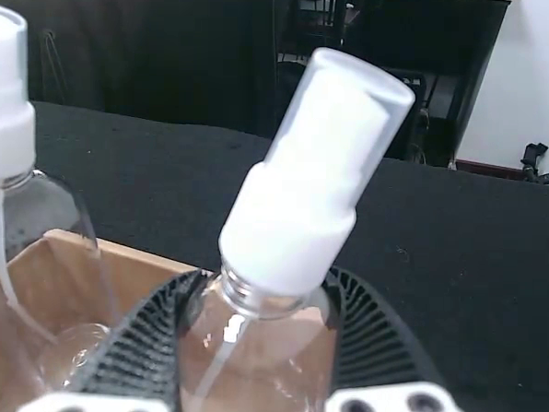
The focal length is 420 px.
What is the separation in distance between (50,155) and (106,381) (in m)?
0.275

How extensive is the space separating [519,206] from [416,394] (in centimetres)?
23.0

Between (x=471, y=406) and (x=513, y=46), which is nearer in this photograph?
(x=471, y=406)

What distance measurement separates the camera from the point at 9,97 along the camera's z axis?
0.352 ft

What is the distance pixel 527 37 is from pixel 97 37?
1.411 metres

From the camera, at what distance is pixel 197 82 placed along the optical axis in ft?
1.891

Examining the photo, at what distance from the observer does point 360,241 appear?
24.4 cm

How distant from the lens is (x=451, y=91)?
1.607 metres

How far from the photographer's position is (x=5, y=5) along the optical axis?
0.469 meters

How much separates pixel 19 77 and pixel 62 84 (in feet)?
1.617

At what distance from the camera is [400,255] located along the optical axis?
0.772ft

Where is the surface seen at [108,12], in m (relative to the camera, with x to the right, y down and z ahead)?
(-0.197, -0.230, 0.498)

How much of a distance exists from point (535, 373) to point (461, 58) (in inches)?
61.39

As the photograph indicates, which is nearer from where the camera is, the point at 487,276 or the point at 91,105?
the point at 487,276

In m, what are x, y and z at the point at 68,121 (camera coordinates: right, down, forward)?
(-0.174, -0.072, 0.355)

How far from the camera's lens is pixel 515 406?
172 millimetres

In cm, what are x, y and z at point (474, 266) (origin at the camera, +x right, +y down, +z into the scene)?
(10.9, 3.3, 22.9)

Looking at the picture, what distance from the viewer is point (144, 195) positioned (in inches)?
10.91

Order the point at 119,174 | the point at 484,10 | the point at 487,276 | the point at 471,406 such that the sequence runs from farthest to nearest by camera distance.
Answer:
1. the point at 484,10
2. the point at 119,174
3. the point at 487,276
4. the point at 471,406

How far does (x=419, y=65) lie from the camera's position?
1517 millimetres

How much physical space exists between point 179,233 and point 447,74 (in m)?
1.549

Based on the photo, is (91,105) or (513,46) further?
(513,46)

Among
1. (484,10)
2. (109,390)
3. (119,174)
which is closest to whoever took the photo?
(109,390)
